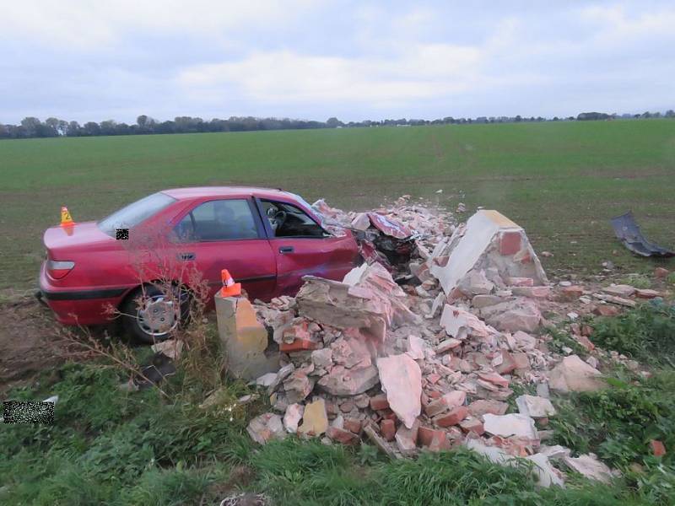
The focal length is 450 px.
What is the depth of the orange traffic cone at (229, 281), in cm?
388.3
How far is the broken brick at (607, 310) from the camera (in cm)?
524.6
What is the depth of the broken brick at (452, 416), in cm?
335.2
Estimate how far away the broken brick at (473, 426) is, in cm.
331.6
